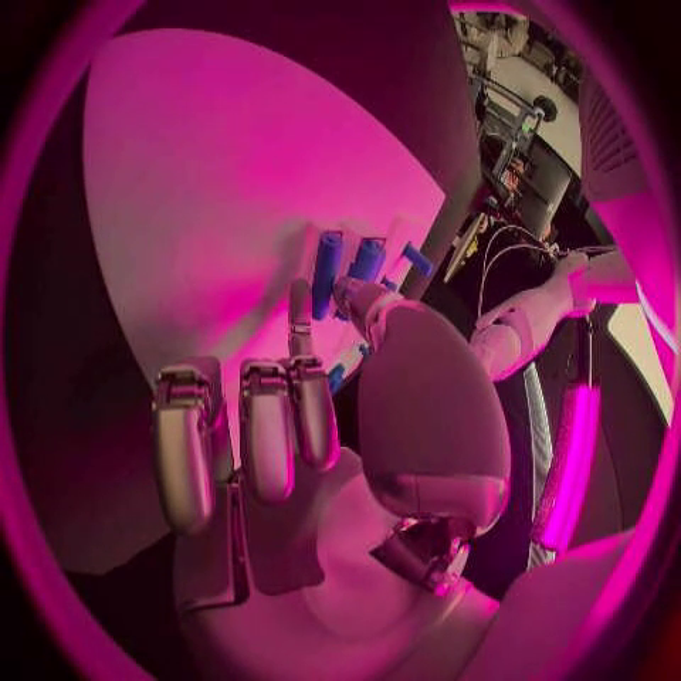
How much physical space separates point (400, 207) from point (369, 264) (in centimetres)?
9.0

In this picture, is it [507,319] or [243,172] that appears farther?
[507,319]

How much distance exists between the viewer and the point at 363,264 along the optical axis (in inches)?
5.57

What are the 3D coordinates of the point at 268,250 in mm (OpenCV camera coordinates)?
(-39, -42, 103)

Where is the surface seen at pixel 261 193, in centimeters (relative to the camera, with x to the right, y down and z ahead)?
(-3.7, -5.8, 7.9)

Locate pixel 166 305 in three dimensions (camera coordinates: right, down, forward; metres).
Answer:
(-0.084, -0.014, 0.071)

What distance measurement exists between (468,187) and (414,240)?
27.8 cm

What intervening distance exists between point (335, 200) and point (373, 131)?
0.162 ft

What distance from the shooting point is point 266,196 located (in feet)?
0.269

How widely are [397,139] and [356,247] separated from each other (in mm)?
84

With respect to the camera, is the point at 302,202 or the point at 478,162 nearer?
the point at 302,202

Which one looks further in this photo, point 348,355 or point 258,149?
point 348,355

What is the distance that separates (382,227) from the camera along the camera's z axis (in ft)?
0.580

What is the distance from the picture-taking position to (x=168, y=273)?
0.212 ft

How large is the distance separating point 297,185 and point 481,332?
392 mm

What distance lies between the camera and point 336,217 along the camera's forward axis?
0.127 m

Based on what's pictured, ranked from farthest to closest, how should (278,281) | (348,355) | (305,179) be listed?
(348,355) > (278,281) > (305,179)

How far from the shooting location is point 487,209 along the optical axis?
463 mm

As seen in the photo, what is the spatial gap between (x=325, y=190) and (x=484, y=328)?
14.97 inches

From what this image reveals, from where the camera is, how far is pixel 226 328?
11.0cm

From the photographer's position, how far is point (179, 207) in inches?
2.15

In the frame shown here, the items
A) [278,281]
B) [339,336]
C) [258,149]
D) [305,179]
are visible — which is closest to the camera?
[258,149]

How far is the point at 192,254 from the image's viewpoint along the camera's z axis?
70mm
